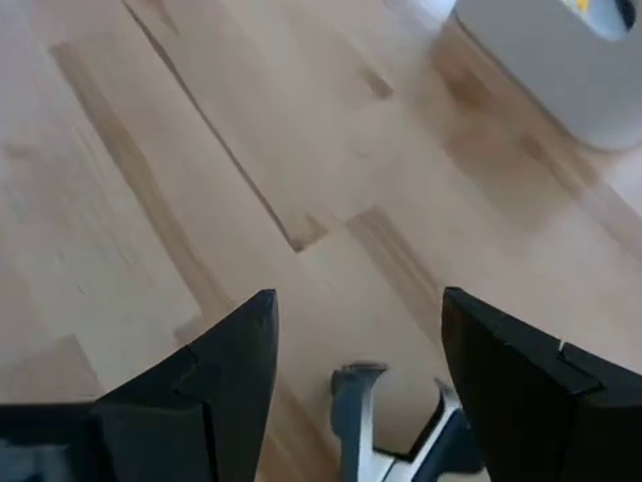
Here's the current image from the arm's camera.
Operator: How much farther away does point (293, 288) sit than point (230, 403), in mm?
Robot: 111 millimetres
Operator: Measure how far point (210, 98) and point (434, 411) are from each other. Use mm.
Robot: 170 millimetres
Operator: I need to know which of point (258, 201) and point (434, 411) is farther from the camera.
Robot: Point (258, 201)
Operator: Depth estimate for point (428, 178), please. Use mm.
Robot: 202 millimetres
